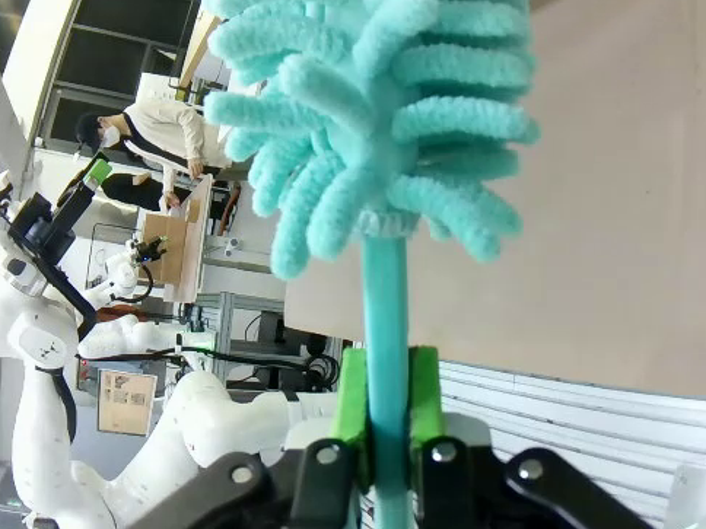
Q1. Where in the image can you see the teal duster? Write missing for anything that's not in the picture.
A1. (371,73)

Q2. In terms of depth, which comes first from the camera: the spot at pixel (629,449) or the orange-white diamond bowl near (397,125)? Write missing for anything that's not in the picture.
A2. missing

